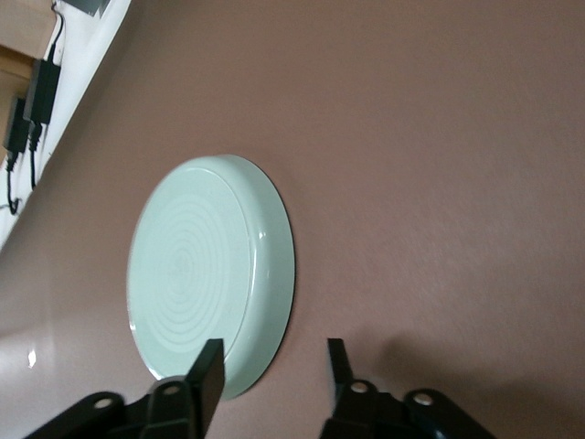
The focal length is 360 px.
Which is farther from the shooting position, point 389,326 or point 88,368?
point 88,368

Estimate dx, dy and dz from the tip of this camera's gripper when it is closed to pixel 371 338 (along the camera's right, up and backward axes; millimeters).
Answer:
(48, 5, -12)

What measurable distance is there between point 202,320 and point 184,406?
5.10 inches

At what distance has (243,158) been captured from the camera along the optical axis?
0.25 m

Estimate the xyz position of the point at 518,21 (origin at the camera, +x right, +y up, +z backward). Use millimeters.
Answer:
(95, 86, -149)

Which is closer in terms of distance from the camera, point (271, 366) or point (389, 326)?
point (389, 326)

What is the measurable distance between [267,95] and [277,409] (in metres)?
0.20

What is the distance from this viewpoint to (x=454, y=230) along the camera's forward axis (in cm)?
15.6

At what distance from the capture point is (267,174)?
238mm

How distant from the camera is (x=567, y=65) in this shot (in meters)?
0.14

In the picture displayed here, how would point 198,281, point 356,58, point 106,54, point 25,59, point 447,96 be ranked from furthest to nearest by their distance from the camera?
point 25,59 > point 106,54 > point 198,281 > point 356,58 > point 447,96

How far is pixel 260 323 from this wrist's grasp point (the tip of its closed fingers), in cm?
4.2

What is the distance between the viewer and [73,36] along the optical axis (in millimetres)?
587

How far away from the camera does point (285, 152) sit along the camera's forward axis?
0.751 feet

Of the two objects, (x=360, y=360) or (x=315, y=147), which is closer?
(x=360, y=360)

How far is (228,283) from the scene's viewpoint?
22.0cm

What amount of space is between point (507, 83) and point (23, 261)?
73.2 centimetres

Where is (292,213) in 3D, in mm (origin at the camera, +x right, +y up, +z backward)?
(-1, 6, -219)

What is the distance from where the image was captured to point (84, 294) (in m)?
0.42

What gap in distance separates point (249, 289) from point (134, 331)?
0.14 metres

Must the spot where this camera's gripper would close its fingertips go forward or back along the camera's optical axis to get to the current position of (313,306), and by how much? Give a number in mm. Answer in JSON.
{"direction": "forward", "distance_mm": 36}

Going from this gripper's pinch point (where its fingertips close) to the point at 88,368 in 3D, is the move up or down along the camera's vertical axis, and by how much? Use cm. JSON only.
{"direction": "down", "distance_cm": 9.6}

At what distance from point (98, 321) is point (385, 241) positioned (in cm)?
34.4

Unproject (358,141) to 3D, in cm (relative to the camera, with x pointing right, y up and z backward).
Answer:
(3.5, 4.5, -19.4)

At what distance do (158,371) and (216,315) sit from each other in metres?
0.08

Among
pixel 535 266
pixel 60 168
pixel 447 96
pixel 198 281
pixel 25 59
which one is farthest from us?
pixel 25 59

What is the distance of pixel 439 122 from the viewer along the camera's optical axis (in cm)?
16.6
